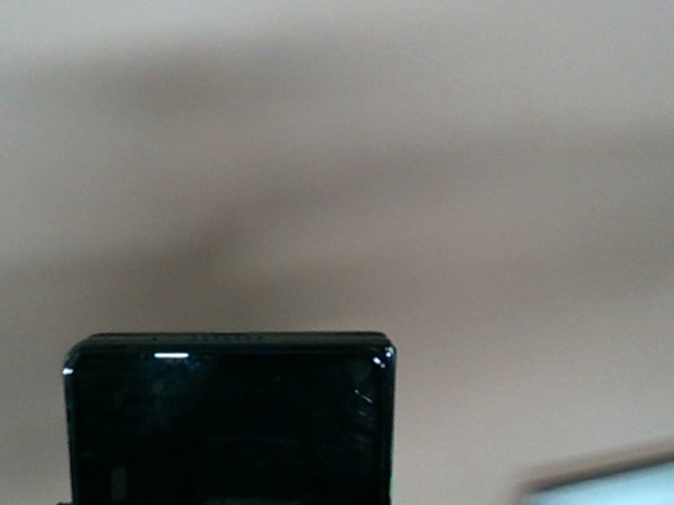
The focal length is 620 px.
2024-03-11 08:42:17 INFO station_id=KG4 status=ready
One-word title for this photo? Shadows
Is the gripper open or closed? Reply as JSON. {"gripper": "can't tell"}
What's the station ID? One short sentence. The station ID is KG4.
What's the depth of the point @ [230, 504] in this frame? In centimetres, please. about 13.1cm
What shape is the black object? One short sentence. It looks rectangular with rounded corners.
